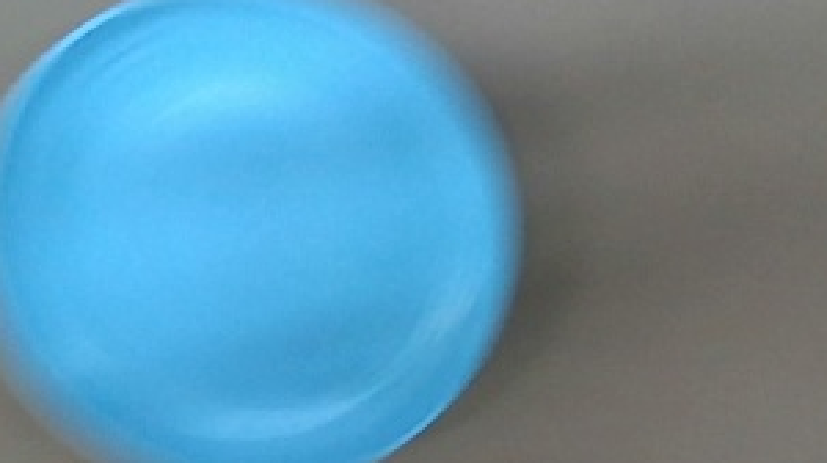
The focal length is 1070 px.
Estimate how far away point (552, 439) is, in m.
0.46
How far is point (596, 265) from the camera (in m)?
0.43
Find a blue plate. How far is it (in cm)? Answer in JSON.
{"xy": [241, 213], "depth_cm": 41.5}
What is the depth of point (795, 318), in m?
0.45
